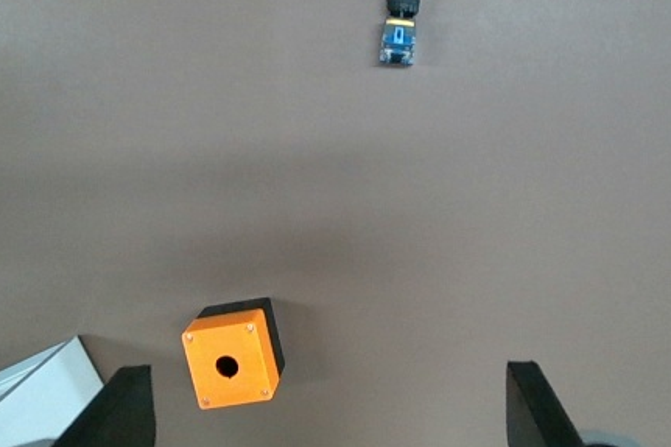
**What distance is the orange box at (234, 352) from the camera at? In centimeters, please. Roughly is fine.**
It's 55 cm away.

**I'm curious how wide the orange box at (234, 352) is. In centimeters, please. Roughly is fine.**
I'd say 9 cm.

